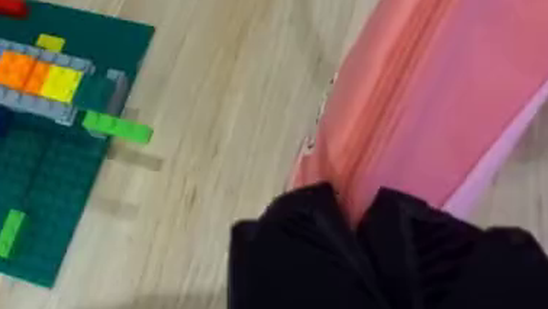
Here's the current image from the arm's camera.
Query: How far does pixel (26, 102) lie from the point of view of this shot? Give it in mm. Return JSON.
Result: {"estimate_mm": 233}
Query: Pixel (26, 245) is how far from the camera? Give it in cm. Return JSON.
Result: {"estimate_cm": 26.4}
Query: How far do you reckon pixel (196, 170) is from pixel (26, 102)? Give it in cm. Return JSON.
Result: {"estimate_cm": 9.3}
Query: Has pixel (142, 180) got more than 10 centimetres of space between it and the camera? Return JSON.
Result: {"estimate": true}
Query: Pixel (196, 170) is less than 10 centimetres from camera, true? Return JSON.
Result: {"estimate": false}
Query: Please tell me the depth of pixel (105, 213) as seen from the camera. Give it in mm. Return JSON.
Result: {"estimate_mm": 274}
